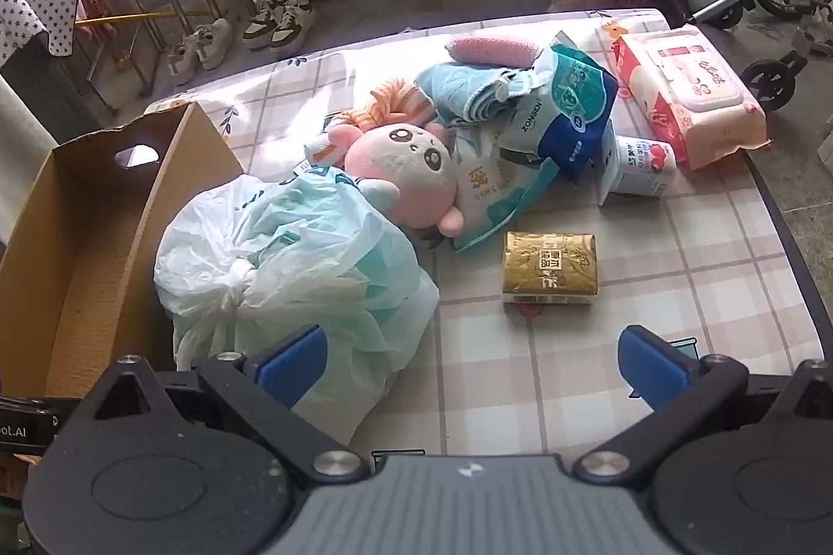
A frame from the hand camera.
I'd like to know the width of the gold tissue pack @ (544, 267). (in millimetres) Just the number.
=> 75
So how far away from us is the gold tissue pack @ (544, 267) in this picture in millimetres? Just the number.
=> 356
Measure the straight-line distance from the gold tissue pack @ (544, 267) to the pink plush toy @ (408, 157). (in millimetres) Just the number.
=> 139
